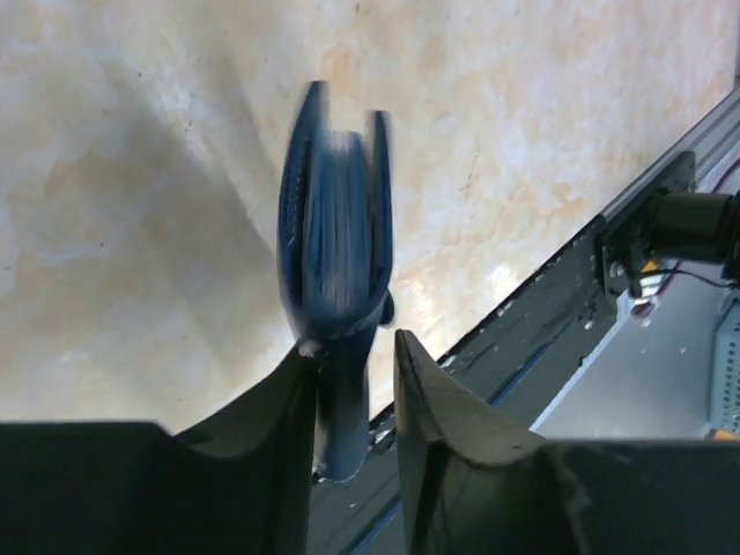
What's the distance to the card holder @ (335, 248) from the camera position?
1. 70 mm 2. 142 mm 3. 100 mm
3
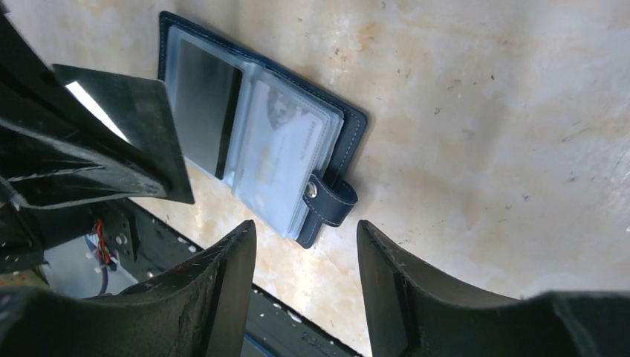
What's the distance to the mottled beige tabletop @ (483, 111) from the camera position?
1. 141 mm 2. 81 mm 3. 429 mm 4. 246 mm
1
